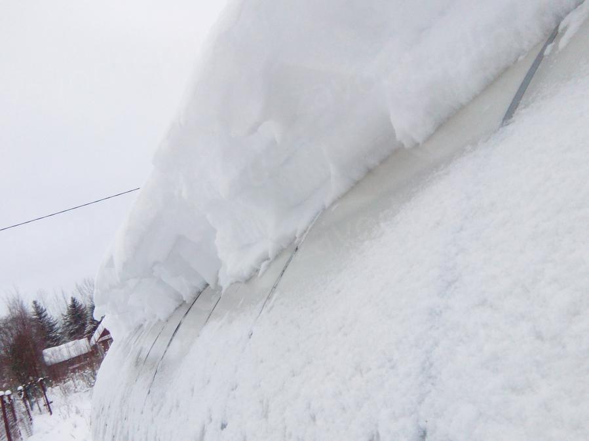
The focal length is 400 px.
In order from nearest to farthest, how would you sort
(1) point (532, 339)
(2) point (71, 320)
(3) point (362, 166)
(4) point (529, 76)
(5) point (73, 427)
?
(1) point (532, 339) → (4) point (529, 76) → (3) point (362, 166) → (5) point (73, 427) → (2) point (71, 320)

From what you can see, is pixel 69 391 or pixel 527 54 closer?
pixel 527 54

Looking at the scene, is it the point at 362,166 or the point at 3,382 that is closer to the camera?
the point at 362,166

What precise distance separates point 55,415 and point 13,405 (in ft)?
10.0

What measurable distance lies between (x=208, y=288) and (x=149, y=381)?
538 millimetres

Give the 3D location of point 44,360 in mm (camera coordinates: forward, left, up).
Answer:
(22684, 14262, -7969)

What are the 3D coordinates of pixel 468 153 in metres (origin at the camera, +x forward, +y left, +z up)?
(0.82, -0.36, 0.14)

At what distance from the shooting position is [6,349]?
2114cm

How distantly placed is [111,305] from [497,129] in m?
3.76

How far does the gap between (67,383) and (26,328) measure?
15.7 ft

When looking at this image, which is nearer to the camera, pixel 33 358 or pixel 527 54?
pixel 527 54

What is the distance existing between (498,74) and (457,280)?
1.82ft

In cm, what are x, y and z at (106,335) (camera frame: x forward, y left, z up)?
(2371, 1120, -689)

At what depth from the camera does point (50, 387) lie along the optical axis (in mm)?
21324

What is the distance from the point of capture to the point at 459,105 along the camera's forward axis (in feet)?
3.10

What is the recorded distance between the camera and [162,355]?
2016 millimetres

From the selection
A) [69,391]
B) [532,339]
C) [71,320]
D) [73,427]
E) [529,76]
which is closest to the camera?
[532,339]

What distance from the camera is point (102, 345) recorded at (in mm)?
25276

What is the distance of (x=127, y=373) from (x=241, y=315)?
1760 millimetres

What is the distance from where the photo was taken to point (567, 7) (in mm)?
837

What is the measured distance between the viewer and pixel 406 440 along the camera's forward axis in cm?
55

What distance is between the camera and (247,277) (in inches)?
62.2

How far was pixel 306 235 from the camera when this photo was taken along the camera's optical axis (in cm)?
124
